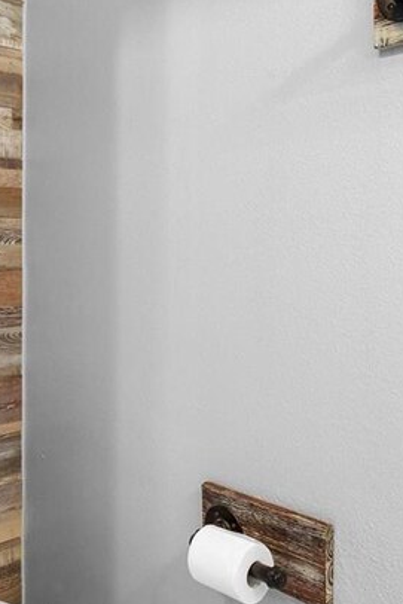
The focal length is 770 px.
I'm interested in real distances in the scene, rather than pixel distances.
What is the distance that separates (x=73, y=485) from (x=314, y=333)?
0.77 metres

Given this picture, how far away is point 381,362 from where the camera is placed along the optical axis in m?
1.20

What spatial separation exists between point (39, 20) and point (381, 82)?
952 millimetres

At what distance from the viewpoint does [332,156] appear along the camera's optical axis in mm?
1249

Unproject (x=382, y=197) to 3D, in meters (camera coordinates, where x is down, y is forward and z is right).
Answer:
(-0.16, 1.19, 0.27)

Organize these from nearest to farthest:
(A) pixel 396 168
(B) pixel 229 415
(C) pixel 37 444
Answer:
1. (A) pixel 396 168
2. (B) pixel 229 415
3. (C) pixel 37 444

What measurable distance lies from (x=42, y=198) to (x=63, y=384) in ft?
1.46

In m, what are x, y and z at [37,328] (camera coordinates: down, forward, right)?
(0.06, 1.84, -0.40)

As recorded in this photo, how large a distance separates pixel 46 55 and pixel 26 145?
22 centimetres

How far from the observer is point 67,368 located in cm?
175

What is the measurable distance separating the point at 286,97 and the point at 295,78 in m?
0.03

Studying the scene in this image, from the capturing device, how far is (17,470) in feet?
6.23

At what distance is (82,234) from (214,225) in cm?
40

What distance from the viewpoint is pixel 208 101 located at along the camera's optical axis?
1.42m

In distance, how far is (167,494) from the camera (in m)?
1.54

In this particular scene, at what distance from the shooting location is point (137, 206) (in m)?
1.57

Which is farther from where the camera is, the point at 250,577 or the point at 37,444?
the point at 37,444

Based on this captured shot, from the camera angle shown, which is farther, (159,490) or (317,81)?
(159,490)

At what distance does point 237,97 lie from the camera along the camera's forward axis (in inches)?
54.2

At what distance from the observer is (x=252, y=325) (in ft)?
4.51

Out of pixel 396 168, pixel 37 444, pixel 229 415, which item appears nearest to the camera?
pixel 396 168

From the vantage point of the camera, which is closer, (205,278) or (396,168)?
(396,168)

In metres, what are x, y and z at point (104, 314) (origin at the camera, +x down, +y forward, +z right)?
(0.03, 1.66, -0.21)
